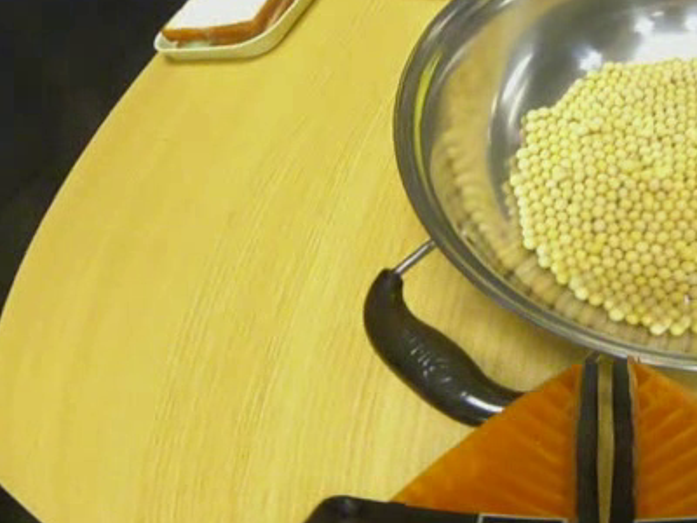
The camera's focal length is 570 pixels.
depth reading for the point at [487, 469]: 10.9 cm.
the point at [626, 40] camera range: 24.2 cm.
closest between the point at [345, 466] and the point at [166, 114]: The point at [345, 466].
